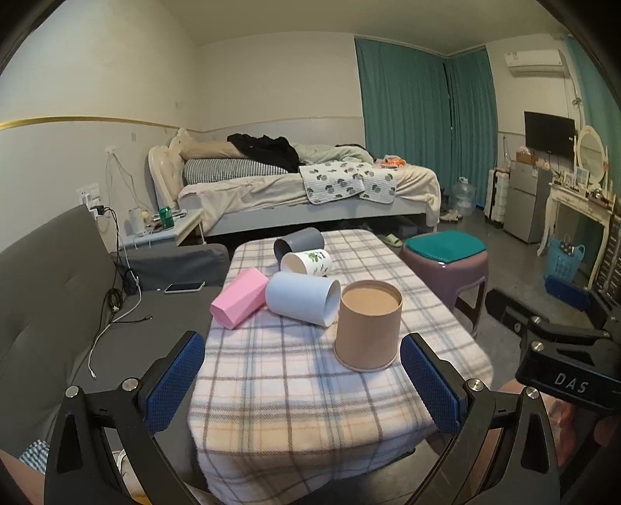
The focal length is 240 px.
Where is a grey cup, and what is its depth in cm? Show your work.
Position in the image: (307, 239)
Endpoints: (274, 253), (321, 235)
Apparent size = √((321 - 274)² + (253 - 235)²) = 50 px
Real size ≈ 11.5 cm
Depth = focal length × real size / apparent size = 240 × 11.5 / 50 = 55.2 cm
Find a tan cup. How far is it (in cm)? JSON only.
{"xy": [369, 314], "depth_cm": 23.5}
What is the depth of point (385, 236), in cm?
183.7
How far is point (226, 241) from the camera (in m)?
1.816
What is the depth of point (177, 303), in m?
0.771
